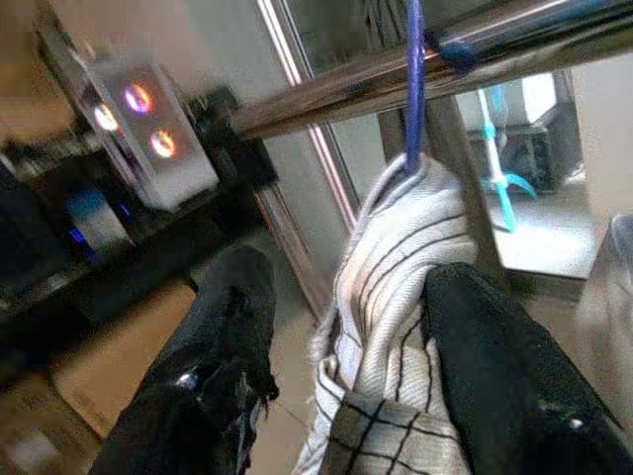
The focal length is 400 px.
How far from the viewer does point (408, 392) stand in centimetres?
8.1

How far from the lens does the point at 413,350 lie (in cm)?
8.8

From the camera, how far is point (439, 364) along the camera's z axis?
0.269 ft

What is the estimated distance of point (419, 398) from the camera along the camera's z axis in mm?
81

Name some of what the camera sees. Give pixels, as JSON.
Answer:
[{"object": "hook", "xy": [414, 89]}]

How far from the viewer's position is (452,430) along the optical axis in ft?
0.283
